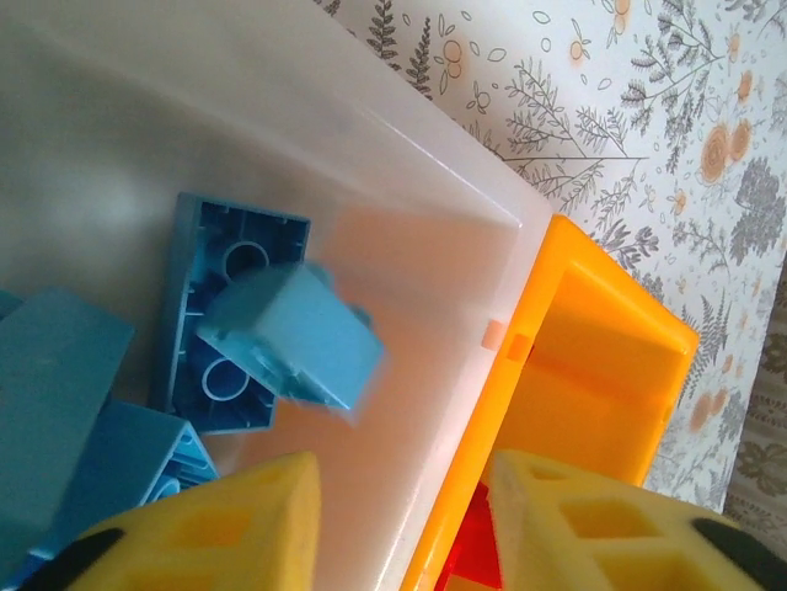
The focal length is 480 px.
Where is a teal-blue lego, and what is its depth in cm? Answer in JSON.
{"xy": [279, 323], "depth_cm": 10.5}
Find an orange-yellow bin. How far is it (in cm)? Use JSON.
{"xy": [592, 399], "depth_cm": 20.3}
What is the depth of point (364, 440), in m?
0.12
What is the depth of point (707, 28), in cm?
29.2
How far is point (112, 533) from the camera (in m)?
0.06
